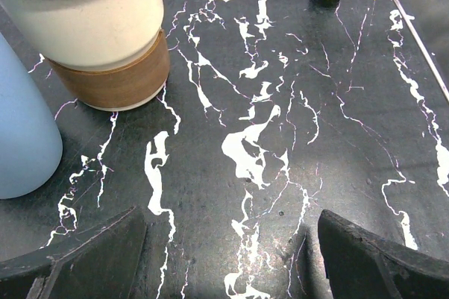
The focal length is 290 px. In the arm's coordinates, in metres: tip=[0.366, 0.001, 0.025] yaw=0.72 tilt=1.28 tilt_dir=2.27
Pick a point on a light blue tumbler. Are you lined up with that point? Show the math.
Light blue tumbler: pixel (30, 139)
Going straight down, the gripper lands at: (228, 223)
Error right in the picture ≈ -0.095 m
Error up in the picture ≈ 0.029 m
Picture right, in the arm's axes = (cos(yaw), sin(yaw)) = (cos(0.72), sin(0.72)) = (0.752, 0.659)
Picture up, in the arm's axes = (-sin(yaw), cos(yaw)) = (-0.659, 0.752)
Move = error right · picture right + error up · picture up = -0.095 · (0.752, 0.659) + 0.029 · (-0.659, 0.752) = (-0.091, -0.041) m
Target = tip + move = (0.366, 0.001) + (-0.091, -0.041) = (0.275, -0.040) m
Distance to move = √((-0.091)² + (-0.041)²) = 0.100 m
Lined up (within 0.02 m)? 0.100 ≥ 0.02, so no
